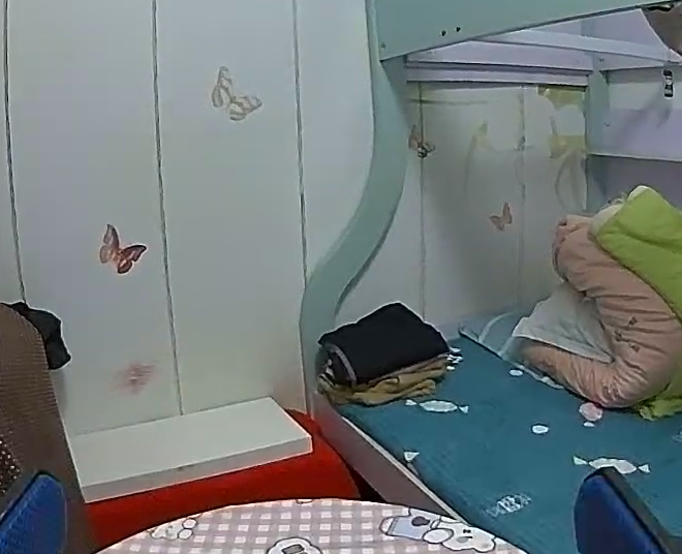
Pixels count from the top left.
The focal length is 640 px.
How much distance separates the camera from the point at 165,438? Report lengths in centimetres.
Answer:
Around 160.8 cm.
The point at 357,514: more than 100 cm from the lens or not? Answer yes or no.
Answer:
No.
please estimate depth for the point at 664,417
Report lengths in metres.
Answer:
Around 1.452 m.
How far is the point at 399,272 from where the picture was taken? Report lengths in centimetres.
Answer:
Around 195.2 cm.
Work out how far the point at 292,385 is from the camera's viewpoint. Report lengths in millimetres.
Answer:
Around 1878 mm.
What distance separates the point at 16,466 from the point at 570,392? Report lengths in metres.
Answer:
Around 1.379 m.
